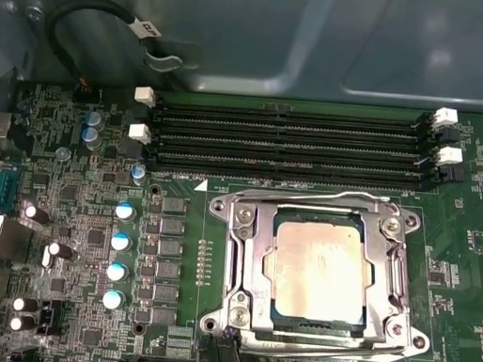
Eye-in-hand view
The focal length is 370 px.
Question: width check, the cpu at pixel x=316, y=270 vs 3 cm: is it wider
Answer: yep

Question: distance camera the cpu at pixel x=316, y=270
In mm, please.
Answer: 169 mm

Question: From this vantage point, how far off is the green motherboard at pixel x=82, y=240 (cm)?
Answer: 18.2 cm

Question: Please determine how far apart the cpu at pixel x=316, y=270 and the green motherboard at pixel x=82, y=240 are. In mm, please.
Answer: 112 mm

